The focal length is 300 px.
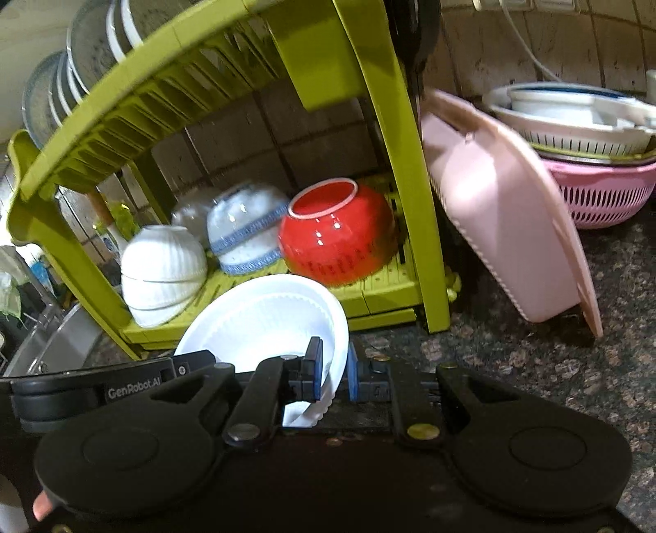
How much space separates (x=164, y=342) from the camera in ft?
1.154

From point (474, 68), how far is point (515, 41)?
3.66 inches

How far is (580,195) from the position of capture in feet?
0.724

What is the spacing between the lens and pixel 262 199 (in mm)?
344

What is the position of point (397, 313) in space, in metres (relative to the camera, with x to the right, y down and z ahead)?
(0.055, 0.040, 0.269)

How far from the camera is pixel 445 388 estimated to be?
0.253 feet

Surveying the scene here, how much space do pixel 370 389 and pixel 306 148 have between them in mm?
449

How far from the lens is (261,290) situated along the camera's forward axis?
0.646ft

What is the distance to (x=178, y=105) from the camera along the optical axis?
229mm

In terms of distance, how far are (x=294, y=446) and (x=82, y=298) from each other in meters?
0.404

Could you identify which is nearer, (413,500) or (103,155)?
(413,500)

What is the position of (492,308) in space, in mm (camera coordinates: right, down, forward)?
(149, 39, 265)

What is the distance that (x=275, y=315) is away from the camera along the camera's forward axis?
0.651 feet

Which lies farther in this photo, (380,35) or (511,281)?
(511,281)

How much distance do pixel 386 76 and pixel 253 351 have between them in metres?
0.191

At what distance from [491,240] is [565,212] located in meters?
0.065

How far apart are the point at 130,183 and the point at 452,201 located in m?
0.587

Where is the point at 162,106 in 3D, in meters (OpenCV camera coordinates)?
(-0.165, -0.155, 0.228)

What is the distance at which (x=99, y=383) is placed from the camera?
0.274 feet

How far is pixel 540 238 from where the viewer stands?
165 millimetres

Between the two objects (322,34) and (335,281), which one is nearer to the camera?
(322,34)

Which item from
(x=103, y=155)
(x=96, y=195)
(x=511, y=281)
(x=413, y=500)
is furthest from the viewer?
(x=96, y=195)

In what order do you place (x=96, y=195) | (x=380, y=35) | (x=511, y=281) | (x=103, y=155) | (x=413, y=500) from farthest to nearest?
(x=96, y=195) > (x=103, y=155) > (x=511, y=281) > (x=380, y=35) > (x=413, y=500)
